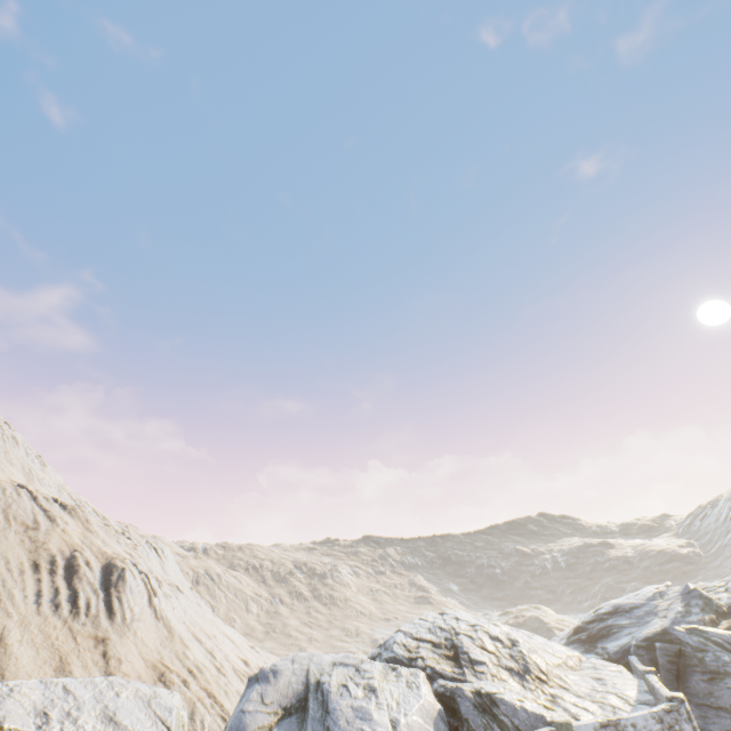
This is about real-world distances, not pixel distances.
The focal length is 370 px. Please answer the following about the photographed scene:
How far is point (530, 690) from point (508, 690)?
322 cm

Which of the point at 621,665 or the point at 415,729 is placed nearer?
the point at 415,729

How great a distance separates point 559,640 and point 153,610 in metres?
40.3

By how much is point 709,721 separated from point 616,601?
1388 centimetres

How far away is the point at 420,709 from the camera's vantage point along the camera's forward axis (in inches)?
651

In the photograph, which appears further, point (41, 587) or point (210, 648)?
point (210, 648)

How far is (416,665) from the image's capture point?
70.2 feet

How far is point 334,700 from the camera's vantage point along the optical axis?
16422 millimetres

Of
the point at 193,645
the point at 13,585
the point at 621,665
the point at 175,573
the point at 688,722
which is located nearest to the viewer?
the point at 688,722

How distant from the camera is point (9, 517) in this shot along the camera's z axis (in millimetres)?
36094

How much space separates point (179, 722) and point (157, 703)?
4.91ft

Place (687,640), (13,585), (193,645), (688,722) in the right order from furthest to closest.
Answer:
(193,645) > (13,585) > (687,640) > (688,722)

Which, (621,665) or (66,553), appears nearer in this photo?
(621,665)

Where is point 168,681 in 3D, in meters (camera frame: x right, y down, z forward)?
(-14.88, 23.86, 27.61)

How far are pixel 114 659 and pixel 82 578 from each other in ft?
29.2

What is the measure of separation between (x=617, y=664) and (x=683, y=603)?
24.6 feet

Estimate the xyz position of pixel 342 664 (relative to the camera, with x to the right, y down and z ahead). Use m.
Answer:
(-1.28, 16.31, 19.95)

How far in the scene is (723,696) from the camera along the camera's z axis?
68.0 feet

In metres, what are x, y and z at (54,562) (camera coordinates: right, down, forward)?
(-28.34, 17.94, 33.28)

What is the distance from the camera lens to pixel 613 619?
31.6 m

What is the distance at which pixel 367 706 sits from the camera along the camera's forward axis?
1606cm

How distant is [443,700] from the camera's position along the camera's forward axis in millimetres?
18453

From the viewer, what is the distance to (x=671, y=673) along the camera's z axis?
2309 centimetres
